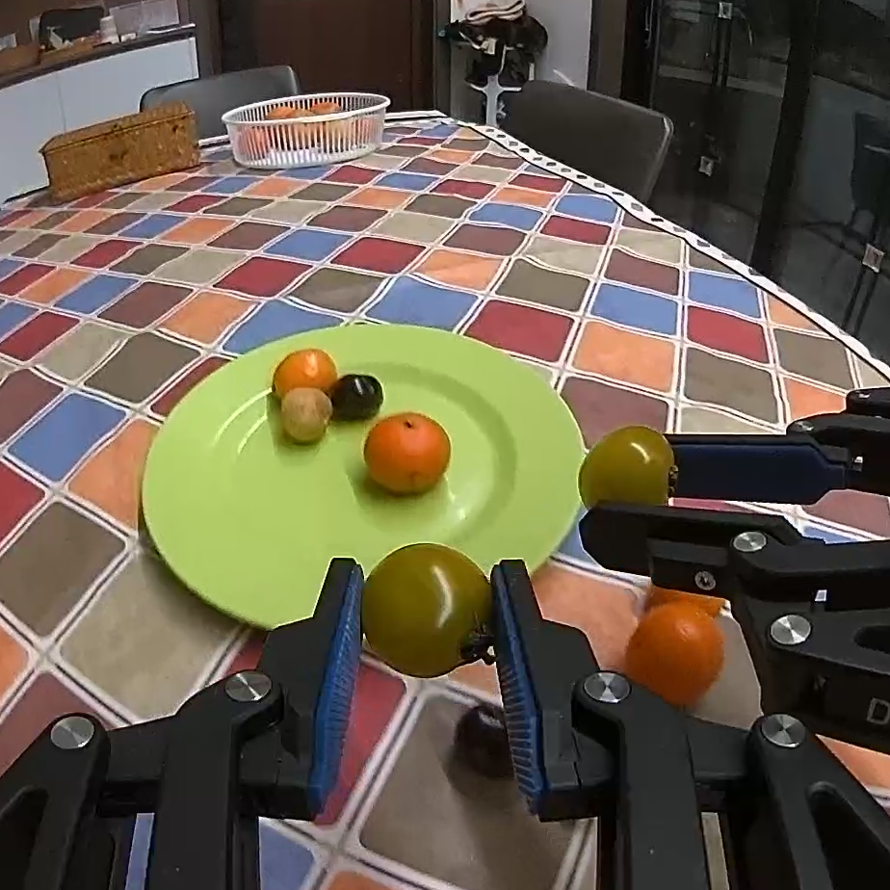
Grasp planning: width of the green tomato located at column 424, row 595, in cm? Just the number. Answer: 2.4
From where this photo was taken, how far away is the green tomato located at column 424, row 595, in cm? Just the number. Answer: 11.2
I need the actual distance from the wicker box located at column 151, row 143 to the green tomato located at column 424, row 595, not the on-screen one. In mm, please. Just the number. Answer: 910
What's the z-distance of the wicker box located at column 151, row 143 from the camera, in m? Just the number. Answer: 0.766
